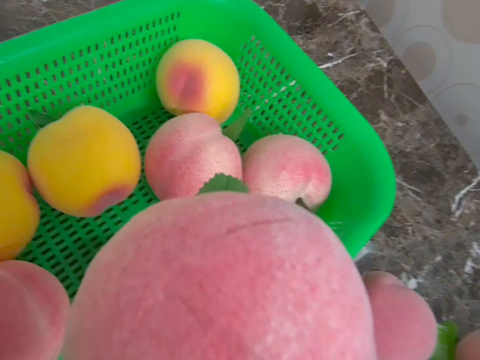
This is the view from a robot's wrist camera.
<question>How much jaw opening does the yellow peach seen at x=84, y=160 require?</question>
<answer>7.7 centimeters</answer>
